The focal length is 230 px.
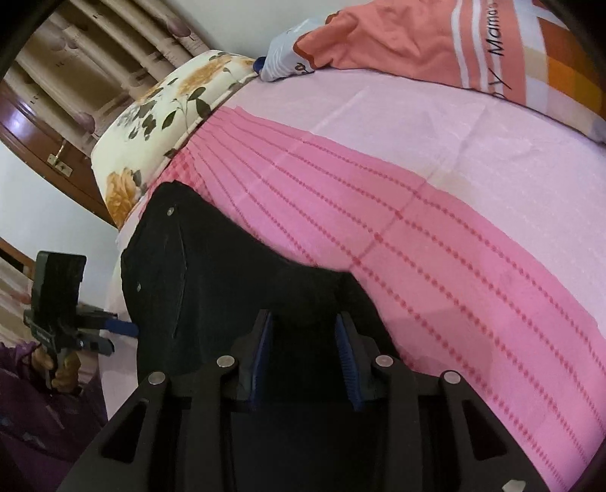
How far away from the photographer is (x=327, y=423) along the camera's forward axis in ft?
0.340

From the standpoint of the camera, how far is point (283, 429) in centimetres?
11.3

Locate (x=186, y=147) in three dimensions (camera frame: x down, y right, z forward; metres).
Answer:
(-0.255, -0.275, 0.462)

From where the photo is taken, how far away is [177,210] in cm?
23.2

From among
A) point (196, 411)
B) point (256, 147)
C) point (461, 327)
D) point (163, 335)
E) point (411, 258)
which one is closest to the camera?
point (196, 411)

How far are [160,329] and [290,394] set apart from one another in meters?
0.153

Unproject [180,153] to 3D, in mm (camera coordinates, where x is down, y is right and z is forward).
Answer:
(-248, -298, 471)

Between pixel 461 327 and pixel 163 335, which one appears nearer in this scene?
pixel 461 327

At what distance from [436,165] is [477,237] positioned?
6.8cm

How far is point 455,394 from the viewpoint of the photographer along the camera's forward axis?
0.179 feet

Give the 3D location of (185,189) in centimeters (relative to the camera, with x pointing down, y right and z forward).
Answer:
(-8.2, -14.8, 26.0)

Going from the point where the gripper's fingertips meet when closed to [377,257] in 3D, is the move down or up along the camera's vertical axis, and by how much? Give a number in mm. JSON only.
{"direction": "up", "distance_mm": 35}

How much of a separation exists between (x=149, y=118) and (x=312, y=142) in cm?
56.1

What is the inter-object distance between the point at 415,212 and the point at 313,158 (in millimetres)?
125

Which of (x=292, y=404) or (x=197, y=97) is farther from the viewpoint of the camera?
(x=197, y=97)

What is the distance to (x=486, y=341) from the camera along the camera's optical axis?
9.3 centimetres

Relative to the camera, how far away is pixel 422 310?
12.0 centimetres

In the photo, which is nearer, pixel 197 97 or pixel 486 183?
pixel 486 183

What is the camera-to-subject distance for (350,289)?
13.4cm

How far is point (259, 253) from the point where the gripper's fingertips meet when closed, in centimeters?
6.6

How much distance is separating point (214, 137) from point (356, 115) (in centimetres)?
30.9

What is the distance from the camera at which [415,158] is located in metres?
0.165

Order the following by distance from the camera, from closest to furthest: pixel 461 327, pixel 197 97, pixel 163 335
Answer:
1. pixel 461 327
2. pixel 163 335
3. pixel 197 97

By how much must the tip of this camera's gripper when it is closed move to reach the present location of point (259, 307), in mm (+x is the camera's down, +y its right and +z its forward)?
(-2, -29, 18)

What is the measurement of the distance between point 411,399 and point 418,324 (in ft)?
0.235

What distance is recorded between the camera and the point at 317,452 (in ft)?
0.315

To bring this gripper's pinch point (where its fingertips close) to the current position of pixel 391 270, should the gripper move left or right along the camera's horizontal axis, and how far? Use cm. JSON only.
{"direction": "right", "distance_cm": 5.4}
